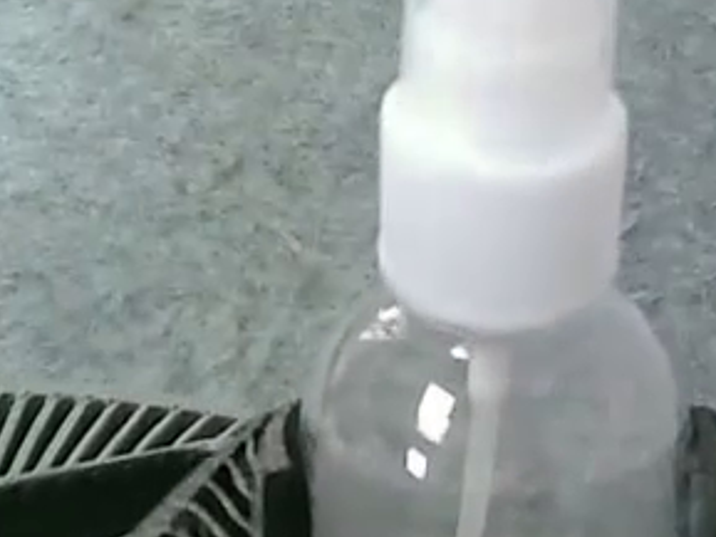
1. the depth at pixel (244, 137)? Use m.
0.393 m
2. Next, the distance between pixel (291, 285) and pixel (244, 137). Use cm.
6.7 cm
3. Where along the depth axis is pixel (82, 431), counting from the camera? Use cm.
17.8 cm
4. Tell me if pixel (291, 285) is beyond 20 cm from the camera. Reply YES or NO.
YES
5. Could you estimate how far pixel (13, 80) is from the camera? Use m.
0.420 m
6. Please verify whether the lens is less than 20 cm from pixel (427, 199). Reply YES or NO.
YES
